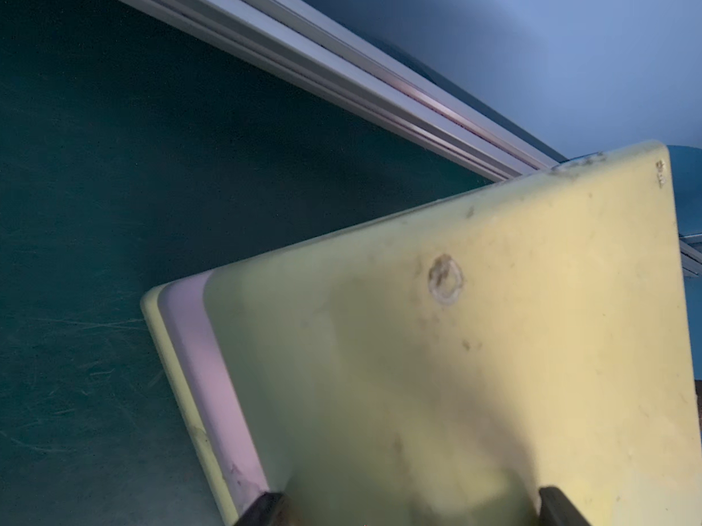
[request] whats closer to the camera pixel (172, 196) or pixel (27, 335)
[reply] Pixel (27, 335)
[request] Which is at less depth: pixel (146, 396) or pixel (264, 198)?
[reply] Pixel (146, 396)
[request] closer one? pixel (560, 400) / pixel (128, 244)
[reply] Pixel (560, 400)
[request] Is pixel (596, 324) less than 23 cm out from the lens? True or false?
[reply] True
